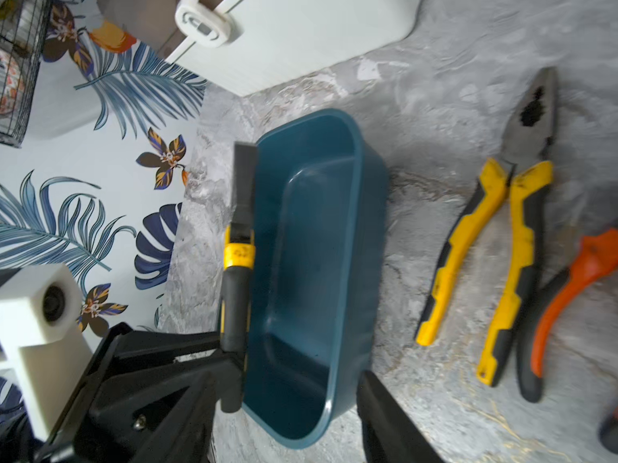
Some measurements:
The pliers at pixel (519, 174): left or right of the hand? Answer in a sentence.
Measured against the claw, the pliers at pixel (519, 174) lie right.
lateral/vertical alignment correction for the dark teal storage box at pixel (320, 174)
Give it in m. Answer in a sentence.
The sideways and vertical offset from the gripper's axis to the dark teal storage box is 0.03m to the right and 0.01m up.
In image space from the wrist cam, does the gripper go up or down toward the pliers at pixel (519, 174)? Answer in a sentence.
In this camera frame, the fingers aim at the pliers at pixel (519, 174) once they move up.
